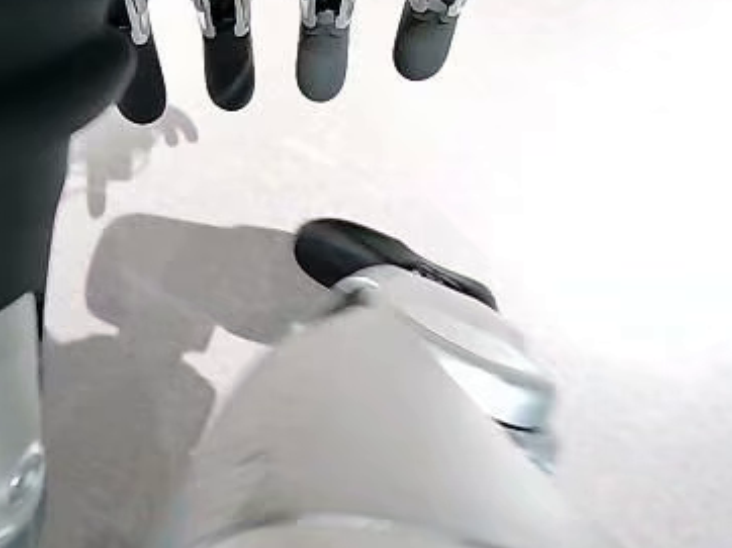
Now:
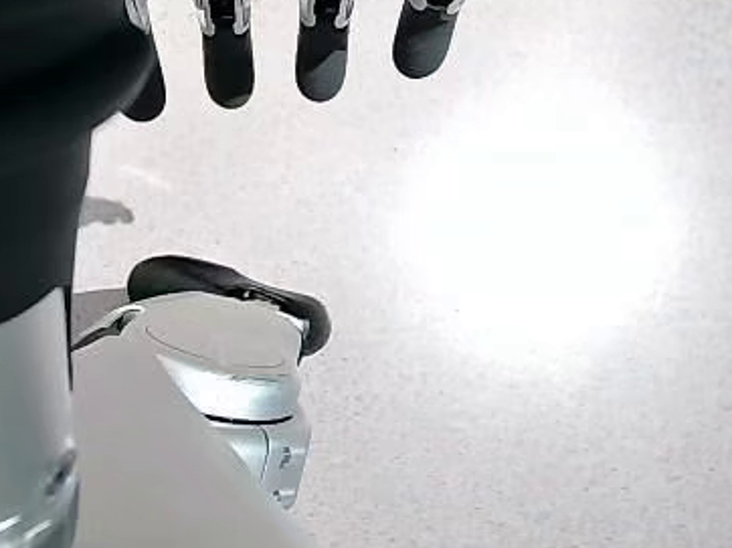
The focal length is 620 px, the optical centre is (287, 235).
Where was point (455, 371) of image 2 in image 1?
[617, 375]
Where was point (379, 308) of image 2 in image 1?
[544, 298]
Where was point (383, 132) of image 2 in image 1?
[583, 113]
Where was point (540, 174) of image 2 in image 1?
out of view
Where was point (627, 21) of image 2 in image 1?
out of view
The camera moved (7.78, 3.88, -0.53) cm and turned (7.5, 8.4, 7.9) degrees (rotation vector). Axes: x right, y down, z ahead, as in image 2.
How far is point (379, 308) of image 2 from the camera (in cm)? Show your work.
Same point in image 1: (544, 298)
Lens distortion: small
Corrected for the turn = (544, 298) rotated by (-7.5, -8.4, -7.9) degrees = (458, 347)
Shift in x = 458 - 379 = 79 px
Pixels from centre = 458 - 287 = 171 px
Depth = (focal length * move right - pixels from centre * move ahead) / shift = (620 * 7.78 - 171 * (-0.53)) / 79 = (4823.6 - (-90.63)) / 79 = 4914.23 / 79 = 62.2 cm
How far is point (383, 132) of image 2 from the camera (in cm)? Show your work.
Same point in image 1: (583, 113)
Lens distortion: small
Corrected for the turn = (583, 113) rotated by (-7.5, -8.4, -7.9) degrees = (461, 169)
Shift in x = 461 - 383 = 78 px
Pixels from centre = 461 - 287 = 174 px
Depth = (focal length * move right - pixels from centre * move ahead) / shift = (620 * 7.78 - 174 * (-0.53)) / 78 = (4823.6 - (-92.22)) / 78 = 4915.82 / 78 = 63.0 cm
